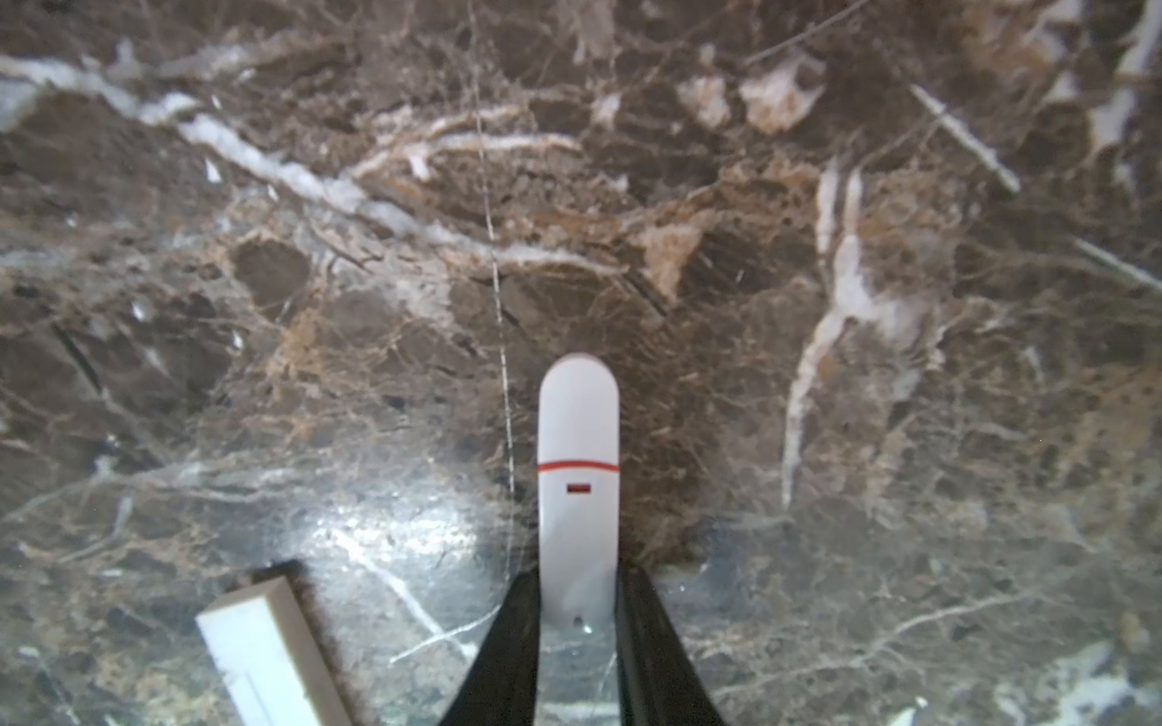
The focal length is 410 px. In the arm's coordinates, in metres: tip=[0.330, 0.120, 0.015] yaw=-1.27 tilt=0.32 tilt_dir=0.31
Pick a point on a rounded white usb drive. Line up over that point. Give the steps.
Rounded white usb drive: pixel (578, 475)
Where the gripper would land: (581, 592)
Error right in the image ≈ -0.002 m
Error up in the image ≈ 0.028 m
Image right, in the arm's axes = (cos(yaw), sin(yaw)) = (cos(-1.27), sin(-1.27)) = (0.296, -0.955)
Image up, in the arm's axes = (-sin(yaw), cos(yaw)) = (0.955, 0.296)
Move = error right × image right + error up × image up = -0.002 × (0.296, -0.955) + 0.028 × (0.955, 0.296) = (0.026, 0.010) m
New position = tip + move = (0.330, 0.120) + (0.026, 0.010) = (0.356, 0.130) m
Distance to move = √(0.026² + 0.010²) = 0.028 m
Lined up already (within 0.02 m)? 0.028 ≥ 0.02, so no
